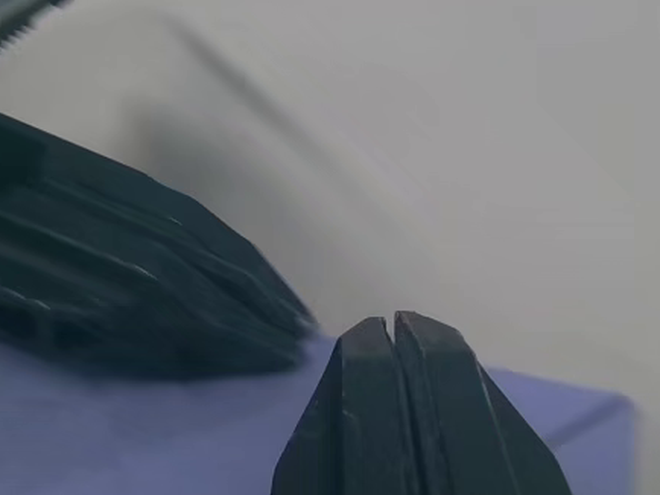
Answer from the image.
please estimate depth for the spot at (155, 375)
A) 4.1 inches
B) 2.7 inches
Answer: A
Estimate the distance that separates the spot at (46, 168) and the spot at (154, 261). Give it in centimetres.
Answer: 2.3 centimetres.
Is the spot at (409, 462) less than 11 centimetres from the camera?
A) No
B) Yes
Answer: B
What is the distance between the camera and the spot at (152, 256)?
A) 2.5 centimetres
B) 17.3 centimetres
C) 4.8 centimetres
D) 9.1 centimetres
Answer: D
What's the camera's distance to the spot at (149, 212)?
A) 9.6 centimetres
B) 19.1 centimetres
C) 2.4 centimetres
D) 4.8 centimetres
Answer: A
